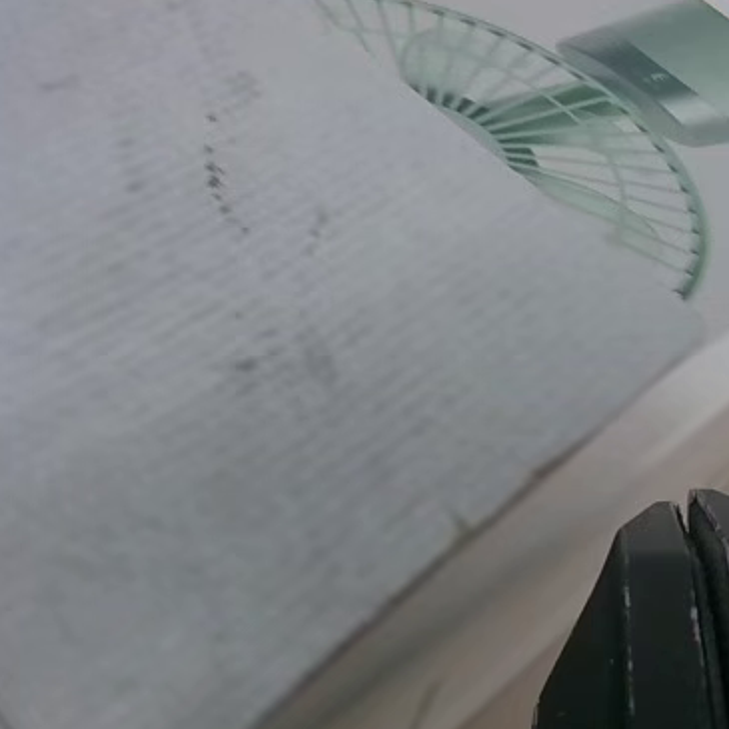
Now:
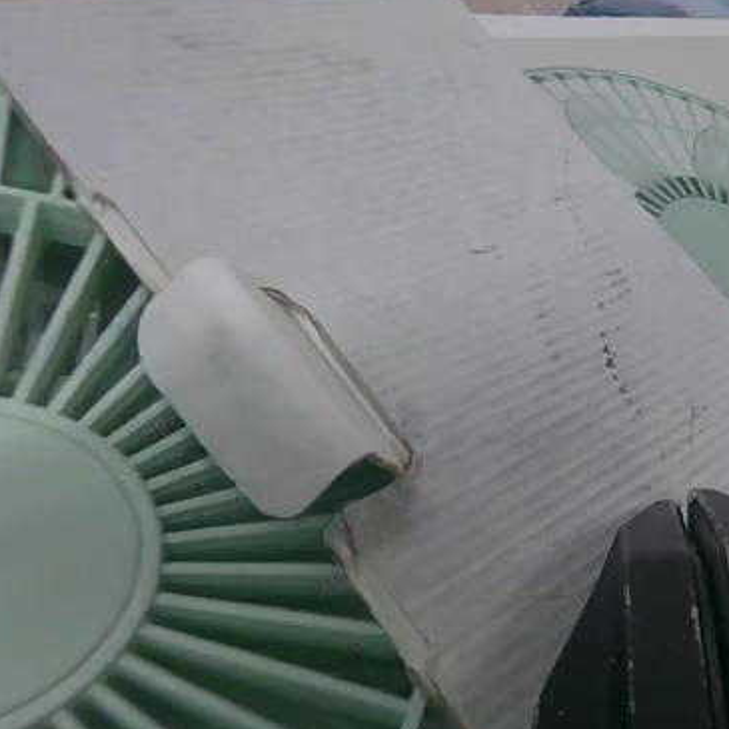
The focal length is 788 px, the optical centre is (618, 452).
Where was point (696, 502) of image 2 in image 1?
on the gripper
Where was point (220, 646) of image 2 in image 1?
out of view
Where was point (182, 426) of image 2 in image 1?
out of view
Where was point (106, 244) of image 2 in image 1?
out of view
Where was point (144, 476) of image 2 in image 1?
out of view
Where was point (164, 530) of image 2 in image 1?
out of view
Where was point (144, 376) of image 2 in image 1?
out of view
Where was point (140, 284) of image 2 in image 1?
out of view
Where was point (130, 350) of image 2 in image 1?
out of view
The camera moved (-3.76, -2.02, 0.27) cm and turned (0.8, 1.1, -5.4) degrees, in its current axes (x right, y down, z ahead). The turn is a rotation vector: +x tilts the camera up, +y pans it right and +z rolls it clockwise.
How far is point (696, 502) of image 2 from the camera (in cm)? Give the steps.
Match in image 1: it moves with the camera, so can't triangulate
Estimated depth: about 10.1 cm
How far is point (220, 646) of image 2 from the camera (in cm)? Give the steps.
Match in image 1: out of view, so can't triangulate
Estimated depth: about 8.5 cm
